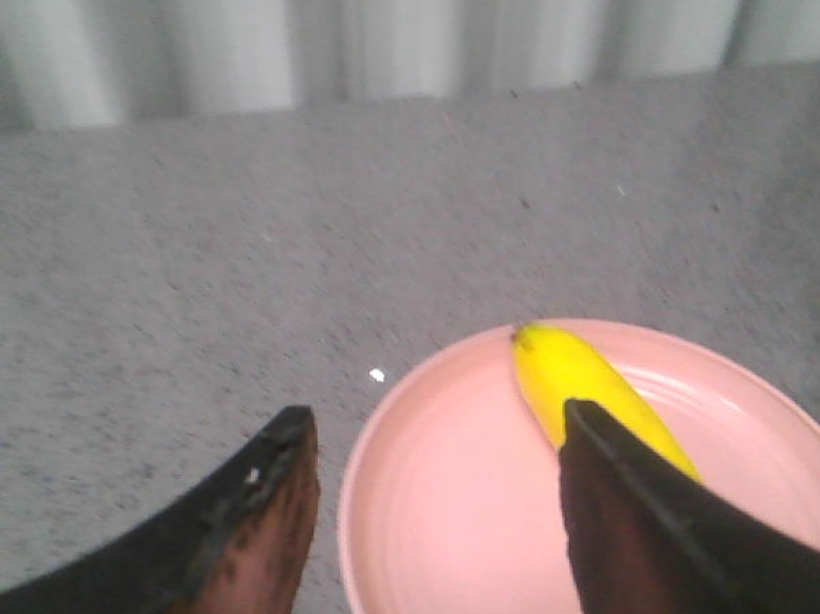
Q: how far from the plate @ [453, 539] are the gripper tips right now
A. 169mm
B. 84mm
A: A.
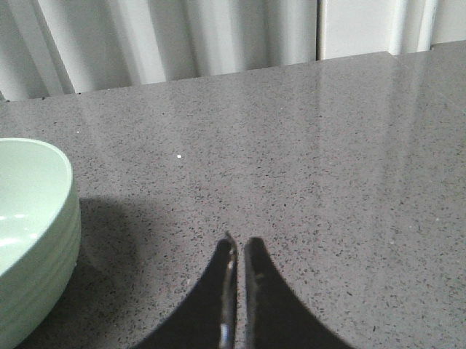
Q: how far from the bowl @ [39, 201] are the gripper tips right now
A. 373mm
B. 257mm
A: B.
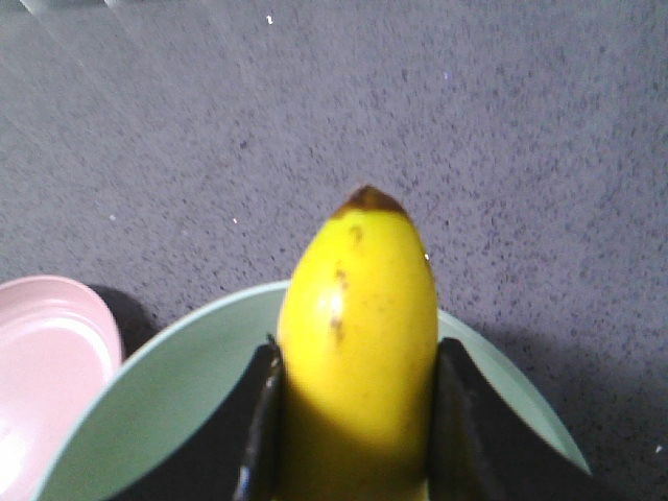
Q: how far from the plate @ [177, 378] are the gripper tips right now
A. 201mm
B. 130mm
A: B.
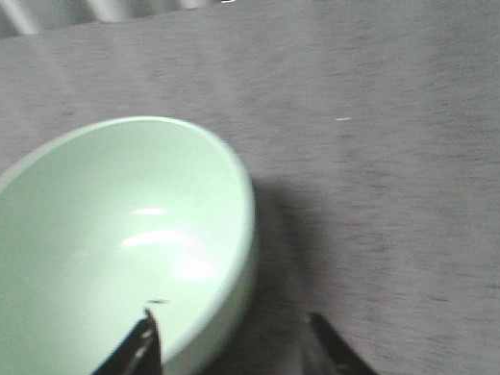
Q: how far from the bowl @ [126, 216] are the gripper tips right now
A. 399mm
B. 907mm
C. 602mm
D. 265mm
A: D.
